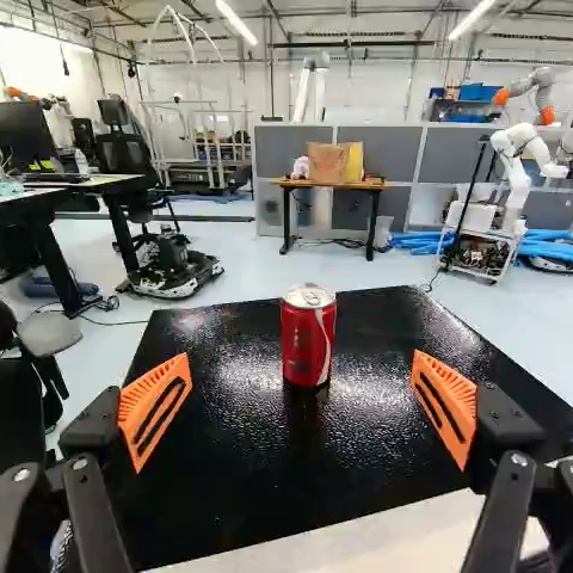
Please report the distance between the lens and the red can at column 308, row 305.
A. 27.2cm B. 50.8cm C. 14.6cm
A.
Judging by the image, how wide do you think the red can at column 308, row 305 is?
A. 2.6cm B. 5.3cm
B.
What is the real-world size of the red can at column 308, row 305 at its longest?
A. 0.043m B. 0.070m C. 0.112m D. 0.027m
C.
